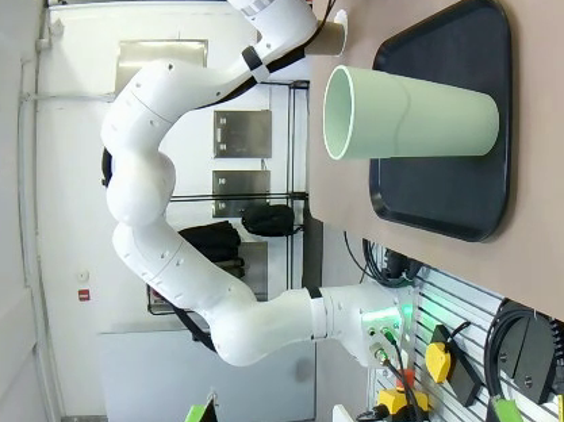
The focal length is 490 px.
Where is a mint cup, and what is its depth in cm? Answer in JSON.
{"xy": [380, 114], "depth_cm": 40.4}
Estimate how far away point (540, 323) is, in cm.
60.0
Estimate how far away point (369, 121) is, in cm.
40.3
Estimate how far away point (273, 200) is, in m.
4.41
